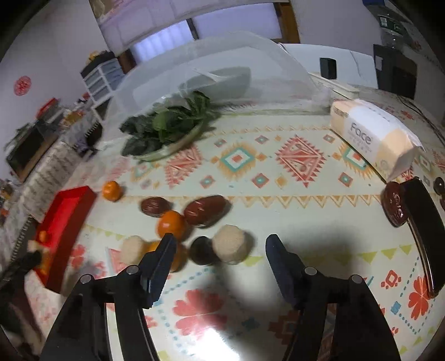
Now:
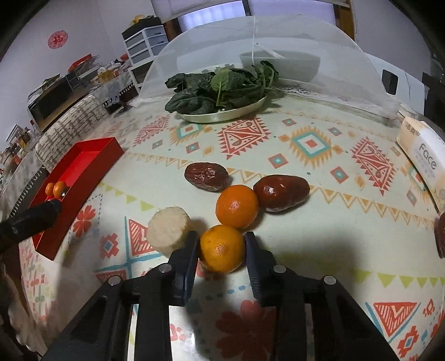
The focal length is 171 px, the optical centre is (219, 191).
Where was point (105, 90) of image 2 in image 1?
[73, 132]
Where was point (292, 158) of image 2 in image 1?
[219, 176]
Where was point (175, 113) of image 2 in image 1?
[130, 155]
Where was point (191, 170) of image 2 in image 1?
[142, 205]
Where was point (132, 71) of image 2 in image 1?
[95, 109]
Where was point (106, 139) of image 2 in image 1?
[80, 187]
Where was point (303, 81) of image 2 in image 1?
[235, 98]
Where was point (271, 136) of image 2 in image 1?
[204, 161]
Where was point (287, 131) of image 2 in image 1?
[218, 152]
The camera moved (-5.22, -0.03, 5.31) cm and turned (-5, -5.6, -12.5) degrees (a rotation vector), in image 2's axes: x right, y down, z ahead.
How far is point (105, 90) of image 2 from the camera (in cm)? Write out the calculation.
Match in image 1: (73, 132)
Lens distortion: too large to triangulate
Depth: about 103.1 cm
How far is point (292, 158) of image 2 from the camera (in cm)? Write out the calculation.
Match in image 1: (219, 176)
Lens distortion: too large to triangulate
Depth: about 17.5 cm
